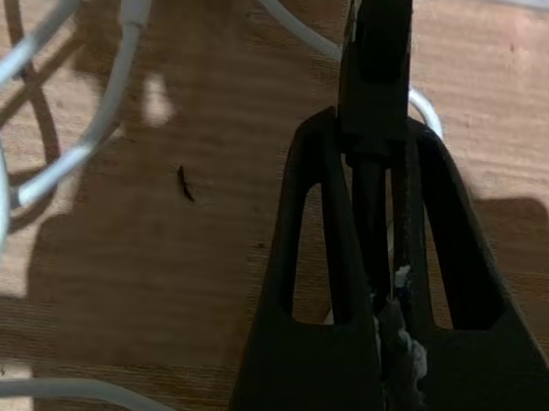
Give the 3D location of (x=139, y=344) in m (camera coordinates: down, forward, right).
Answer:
(0.029, 0.135, -0.027)

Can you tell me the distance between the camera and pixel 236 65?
5.78 inches

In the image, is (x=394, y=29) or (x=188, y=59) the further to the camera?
(x=188, y=59)

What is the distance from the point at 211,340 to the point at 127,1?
7.1cm

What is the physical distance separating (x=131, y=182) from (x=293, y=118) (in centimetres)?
3.9

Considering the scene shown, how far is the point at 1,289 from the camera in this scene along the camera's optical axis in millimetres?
135

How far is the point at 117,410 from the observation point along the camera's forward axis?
133 mm

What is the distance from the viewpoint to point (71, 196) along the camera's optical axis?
5.46 inches

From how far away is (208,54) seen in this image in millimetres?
147

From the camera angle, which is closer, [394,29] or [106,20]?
[394,29]

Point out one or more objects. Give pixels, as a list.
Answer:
- ethernet cable [377,39]

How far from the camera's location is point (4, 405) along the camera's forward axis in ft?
0.430

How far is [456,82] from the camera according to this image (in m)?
0.151

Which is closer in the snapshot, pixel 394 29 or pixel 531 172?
pixel 394 29

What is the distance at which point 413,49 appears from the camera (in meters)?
0.151

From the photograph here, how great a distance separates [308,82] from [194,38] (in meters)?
0.028

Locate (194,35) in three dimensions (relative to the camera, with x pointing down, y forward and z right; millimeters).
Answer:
(-40, 147, -18)

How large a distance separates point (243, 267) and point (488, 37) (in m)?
0.083
